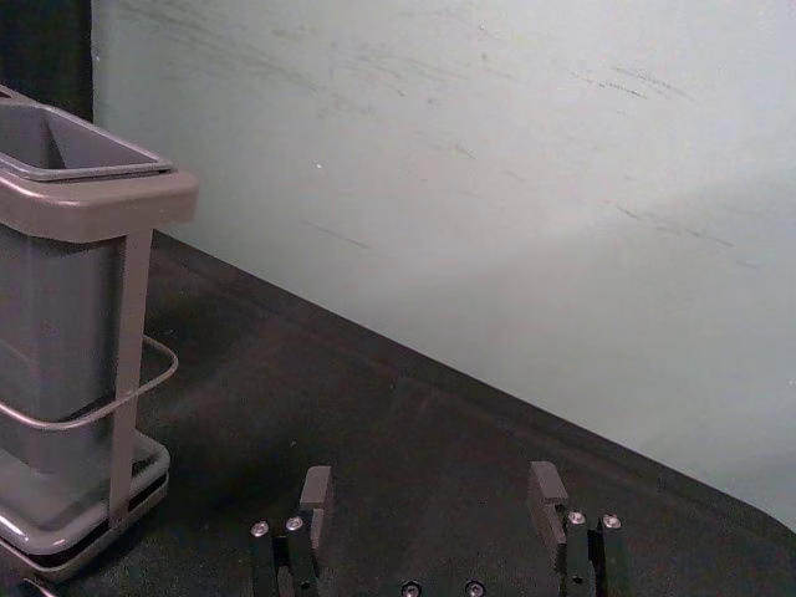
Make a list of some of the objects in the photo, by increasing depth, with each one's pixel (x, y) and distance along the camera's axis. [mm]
gray bin holder rack: [81, 205], 126 mm
gray plastic bin: [59, 305], 150 mm
gray plastic bin: [36, 142], 179 mm

